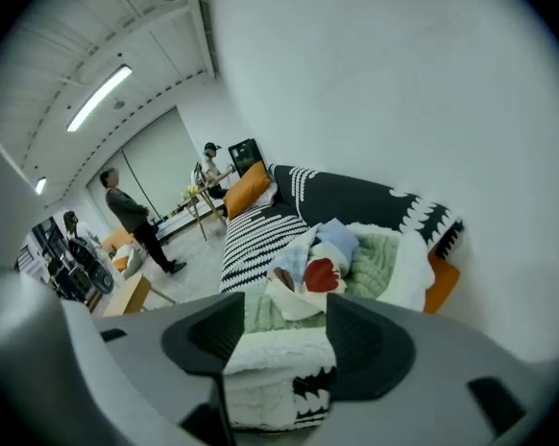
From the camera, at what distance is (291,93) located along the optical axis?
0.468 meters

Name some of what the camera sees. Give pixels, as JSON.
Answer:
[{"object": "person", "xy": [133, 221]}, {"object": "orange cushion", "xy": [442, 282]}, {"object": "cloth", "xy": [316, 258]}]

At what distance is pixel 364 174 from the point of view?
13.73 inches

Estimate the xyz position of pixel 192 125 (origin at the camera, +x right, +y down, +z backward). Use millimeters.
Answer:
(-1551, -1739, -2032)

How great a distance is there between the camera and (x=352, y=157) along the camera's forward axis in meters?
0.362

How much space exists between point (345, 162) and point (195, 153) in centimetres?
287.6

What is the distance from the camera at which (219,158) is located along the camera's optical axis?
2405 mm

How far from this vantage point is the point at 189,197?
1.382 m

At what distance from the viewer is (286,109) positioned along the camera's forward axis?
1.912ft

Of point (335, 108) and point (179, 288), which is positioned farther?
point (179, 288)

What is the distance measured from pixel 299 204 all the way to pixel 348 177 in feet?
1.060

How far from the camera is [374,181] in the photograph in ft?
1.077

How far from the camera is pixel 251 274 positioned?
55.8cm

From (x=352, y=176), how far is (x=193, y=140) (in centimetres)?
283.7

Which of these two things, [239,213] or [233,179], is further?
[233,179]

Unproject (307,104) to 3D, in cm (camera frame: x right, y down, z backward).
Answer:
(10.0, -42.8, -42.2)

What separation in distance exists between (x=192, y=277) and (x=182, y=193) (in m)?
0.948

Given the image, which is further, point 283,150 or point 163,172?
point 163,172
